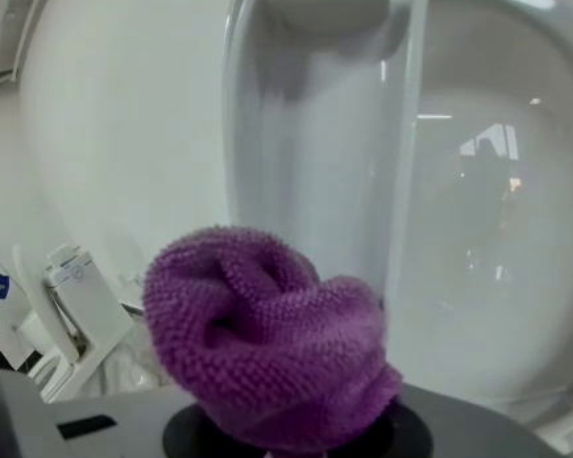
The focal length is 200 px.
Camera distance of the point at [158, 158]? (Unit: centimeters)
58.1
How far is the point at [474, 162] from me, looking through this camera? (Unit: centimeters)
12.6
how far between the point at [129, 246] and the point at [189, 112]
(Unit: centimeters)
74.6
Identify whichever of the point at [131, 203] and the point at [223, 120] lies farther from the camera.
point at [131, 203]
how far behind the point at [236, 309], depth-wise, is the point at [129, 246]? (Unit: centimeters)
80.2
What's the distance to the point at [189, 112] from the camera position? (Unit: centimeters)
48.3
